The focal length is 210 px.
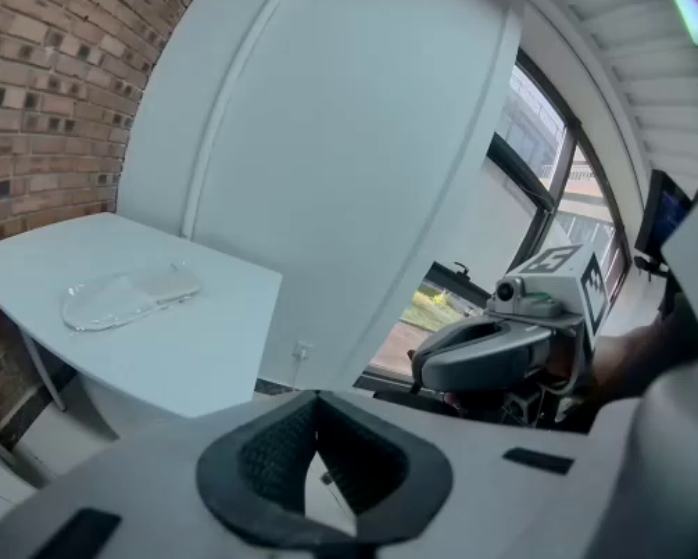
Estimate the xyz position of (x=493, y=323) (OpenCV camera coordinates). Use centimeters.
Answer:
(12.9, 3.7, 16.9)

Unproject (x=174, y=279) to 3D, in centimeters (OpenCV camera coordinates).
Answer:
(-42.7, -0.6, 40.9)

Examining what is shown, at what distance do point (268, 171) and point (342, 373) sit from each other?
3.355 feet

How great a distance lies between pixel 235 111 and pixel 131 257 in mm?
619

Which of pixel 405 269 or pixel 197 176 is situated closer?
pixel 197 176

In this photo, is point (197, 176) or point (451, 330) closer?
point (451, 330)

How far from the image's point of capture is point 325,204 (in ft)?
2.519

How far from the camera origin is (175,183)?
24.09 inches

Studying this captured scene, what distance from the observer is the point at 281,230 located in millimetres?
770

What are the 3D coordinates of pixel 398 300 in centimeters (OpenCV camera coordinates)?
(22.2, 9.0, 92.7)

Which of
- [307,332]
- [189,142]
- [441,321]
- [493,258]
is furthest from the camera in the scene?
[441,321]

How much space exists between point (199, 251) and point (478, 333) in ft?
2.565

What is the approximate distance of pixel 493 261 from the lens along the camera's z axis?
140.3cm

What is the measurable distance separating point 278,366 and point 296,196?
833 millimetres

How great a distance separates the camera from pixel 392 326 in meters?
0.969

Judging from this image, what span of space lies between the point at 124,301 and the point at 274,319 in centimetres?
65.9

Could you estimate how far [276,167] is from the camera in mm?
687

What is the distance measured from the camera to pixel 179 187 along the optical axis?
0.622 metres

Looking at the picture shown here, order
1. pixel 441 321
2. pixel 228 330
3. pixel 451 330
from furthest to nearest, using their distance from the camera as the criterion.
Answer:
pixel 441 321
pixel 228 330
pixel 451 330

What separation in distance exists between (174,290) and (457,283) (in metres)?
1.495

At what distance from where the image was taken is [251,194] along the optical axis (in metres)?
0.702

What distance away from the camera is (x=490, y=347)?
0.122 meters

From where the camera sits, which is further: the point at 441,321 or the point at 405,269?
the point at 441,321
